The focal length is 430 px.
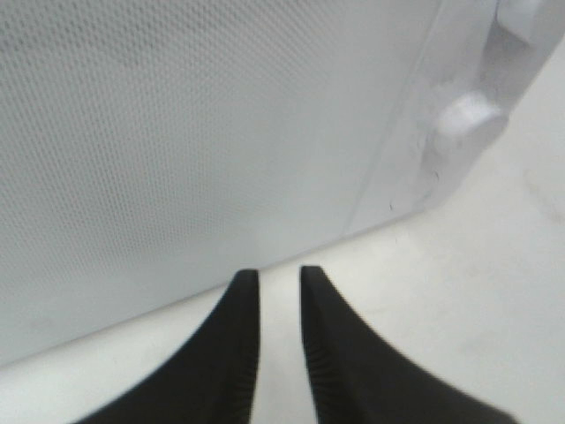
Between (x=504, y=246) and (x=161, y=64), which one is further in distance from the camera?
(x=504, y=246)

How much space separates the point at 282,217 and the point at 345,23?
0.316 ft

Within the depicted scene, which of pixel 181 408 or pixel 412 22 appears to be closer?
pixel 181 408

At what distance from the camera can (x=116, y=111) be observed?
125 millimetres

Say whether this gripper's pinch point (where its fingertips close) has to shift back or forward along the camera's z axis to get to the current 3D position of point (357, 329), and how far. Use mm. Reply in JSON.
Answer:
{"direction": "back", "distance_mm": 36}

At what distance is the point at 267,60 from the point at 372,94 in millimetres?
51

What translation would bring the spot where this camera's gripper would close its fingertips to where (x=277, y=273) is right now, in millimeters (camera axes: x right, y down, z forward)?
(-2, 21, 164)

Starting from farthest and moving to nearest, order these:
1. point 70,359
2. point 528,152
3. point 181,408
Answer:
point 528,152 → point 70,359 → point 181,408

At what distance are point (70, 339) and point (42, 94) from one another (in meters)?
0.143

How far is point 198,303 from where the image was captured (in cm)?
26.3

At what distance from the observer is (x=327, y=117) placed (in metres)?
0.166

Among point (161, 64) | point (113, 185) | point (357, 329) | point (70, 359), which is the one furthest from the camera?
point (70, 359)

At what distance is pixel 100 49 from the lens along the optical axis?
111mm

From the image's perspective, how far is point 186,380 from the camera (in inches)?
2.76

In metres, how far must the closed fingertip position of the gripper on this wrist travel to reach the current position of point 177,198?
0.063

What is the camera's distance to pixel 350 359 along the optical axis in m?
0.075

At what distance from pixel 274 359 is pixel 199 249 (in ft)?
0.303

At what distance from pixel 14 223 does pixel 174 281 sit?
3.30 inches

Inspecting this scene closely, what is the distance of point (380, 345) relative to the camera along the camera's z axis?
0.080m

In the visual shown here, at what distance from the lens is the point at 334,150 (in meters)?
0.183

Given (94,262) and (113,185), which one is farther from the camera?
(94,262)

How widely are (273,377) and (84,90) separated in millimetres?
184

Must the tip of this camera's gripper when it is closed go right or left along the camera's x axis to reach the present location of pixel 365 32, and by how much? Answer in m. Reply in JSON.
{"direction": "right", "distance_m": 0.028}

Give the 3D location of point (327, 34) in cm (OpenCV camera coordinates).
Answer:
(1.4, -4.9, 13.6)

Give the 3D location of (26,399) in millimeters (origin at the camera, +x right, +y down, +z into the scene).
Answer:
(-130, 105, 224)

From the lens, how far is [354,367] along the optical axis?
0.072 meters

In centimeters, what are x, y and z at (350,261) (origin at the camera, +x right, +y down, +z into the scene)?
(4.7, 4.6, 29.2)
